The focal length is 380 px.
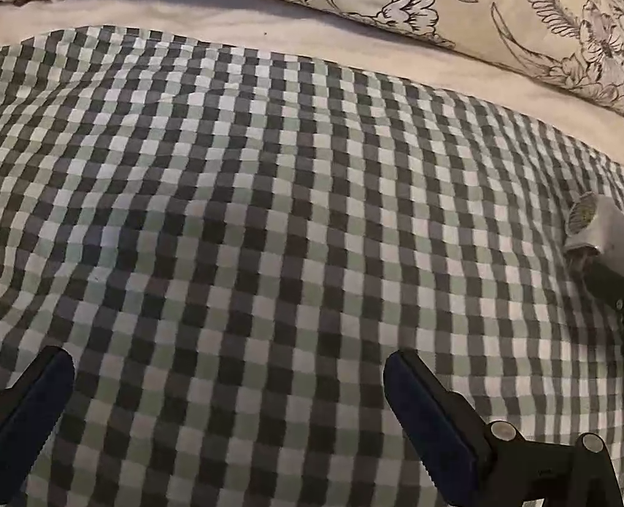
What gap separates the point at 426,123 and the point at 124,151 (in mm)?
187

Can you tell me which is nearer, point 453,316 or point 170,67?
point 453,316

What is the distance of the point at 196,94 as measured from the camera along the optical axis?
20.8cm

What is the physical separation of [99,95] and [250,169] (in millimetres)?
116

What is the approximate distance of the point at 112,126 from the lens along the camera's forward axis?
0.188 m

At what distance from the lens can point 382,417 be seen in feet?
0.459

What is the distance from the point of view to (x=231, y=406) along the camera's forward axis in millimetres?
132

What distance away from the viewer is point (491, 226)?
201 mm

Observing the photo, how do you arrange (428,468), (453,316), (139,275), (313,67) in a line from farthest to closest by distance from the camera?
(313,67) > (453,316) > (139,275) > (428,468)

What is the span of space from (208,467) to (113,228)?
0.374 ft

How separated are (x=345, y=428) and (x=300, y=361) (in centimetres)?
3.3

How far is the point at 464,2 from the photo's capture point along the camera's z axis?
24.0cm

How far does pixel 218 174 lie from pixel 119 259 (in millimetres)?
65

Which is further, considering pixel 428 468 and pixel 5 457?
pixel 428 468

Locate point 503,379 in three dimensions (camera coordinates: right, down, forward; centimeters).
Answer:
(9.5, 5.9, 15.9)

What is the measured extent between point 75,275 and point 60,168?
70 mm

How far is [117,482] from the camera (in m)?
0.107

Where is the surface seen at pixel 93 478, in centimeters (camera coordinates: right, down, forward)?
(-7.5, 8.6, 10.5)

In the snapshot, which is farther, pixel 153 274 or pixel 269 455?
pixel 153 274

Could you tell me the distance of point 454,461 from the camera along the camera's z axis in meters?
0.074

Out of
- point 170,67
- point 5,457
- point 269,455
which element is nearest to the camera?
point 5,457

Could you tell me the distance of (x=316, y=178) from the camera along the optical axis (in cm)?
19.1

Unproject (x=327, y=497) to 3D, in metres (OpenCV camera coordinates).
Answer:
(0.011, 0.090, 0.120)
